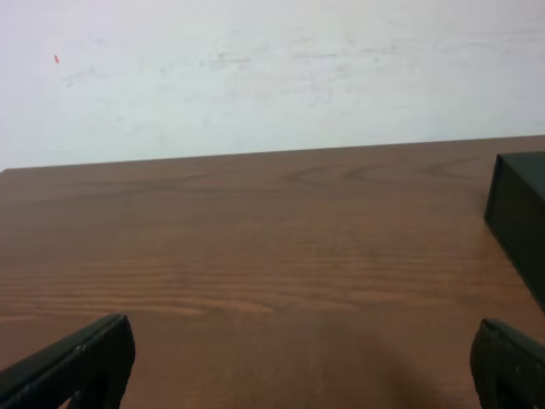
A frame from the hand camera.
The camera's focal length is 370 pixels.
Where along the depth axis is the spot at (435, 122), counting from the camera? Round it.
roughly 0.60 m

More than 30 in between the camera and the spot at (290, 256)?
nope

